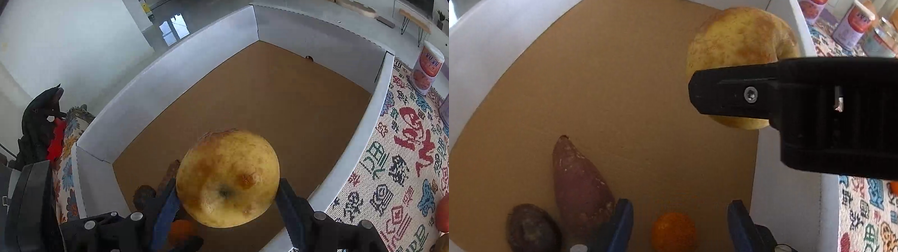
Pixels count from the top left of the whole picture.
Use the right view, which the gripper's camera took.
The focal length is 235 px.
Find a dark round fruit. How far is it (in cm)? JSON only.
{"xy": [532, 231], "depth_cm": 12.4}
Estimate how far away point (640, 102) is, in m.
0.22
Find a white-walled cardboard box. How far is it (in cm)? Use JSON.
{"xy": [492, 38], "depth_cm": 16.2}
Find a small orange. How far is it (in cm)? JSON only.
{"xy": [675, 235], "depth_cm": 14.9}
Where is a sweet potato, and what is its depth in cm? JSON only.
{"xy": [582, 182], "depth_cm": 14.0}
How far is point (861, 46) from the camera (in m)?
0.43
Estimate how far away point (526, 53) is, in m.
0.22
